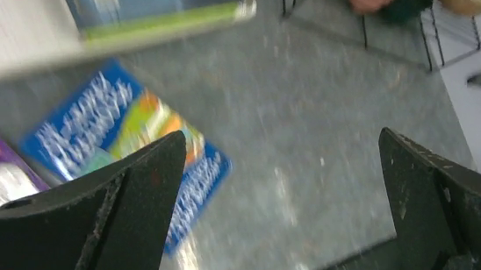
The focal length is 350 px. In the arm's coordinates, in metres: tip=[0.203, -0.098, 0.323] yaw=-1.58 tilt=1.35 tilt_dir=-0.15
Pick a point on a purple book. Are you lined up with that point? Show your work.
Purple book: at (20, 183)
Spot straight below the gripper: (138, 208)
Offset right in the picture ≈ -0.115 m
Offset up in the picture ≈ 0.014 m
Picture right, in the arm's axes = (cos(yaw), sin(yaw)) = (cos(-1.58), sin(-1.58)) = (-0.009, -1.000)
Picture up, in the arm's axes = (-sin(yaw), cos(yaw)) = (1.000, -0.009)
Move = offset right × picture right + offset up × picture up = -0.115 × (-0.009, -1.000) + 0.014 × (1.000, -0.009) = (0.015, 0.115) m
New position = tip + move = (0.203, -0.098) + (0.015, 0.115) = (0.218, 0.017) m
Distance to move = √(0.015² + 0.115²) = 0.116 m
Lined up (within 0.02 m)? 0.116 ≥ 0.02, so no
